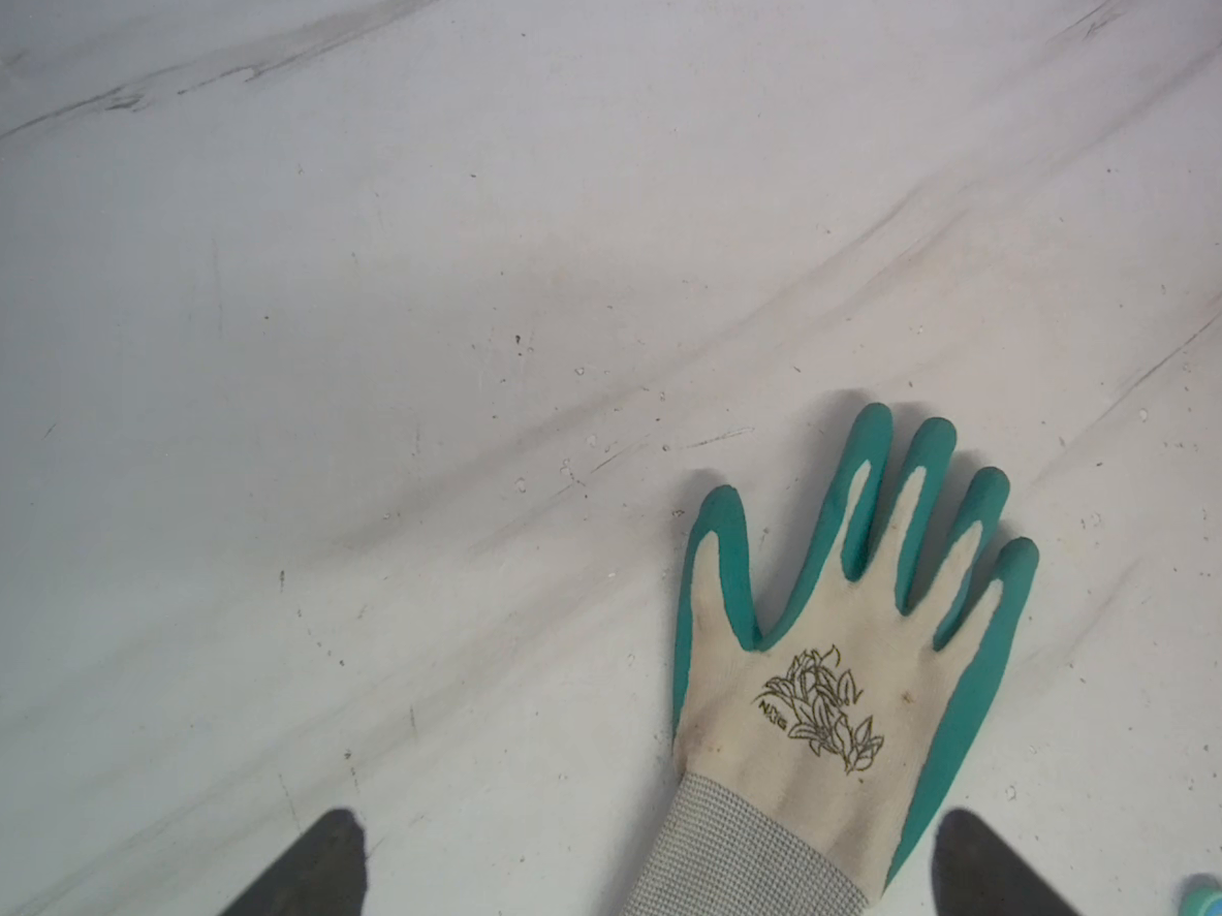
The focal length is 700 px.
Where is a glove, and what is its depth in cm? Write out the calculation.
Position in the image: (829, 717)
Edge pixels: (674, 699), (948, 786)
Span in the image = sqrt((948 - 674)**2 + (786 - 699)**2) = 287 px
Actual span ~ 10.2 cm
Depth = focal length * actual span / span in the image = 700 * 10.2 / 287 = 24.9 cm
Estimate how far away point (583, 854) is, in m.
0.245
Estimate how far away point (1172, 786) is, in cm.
26.2
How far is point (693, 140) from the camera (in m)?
0.339
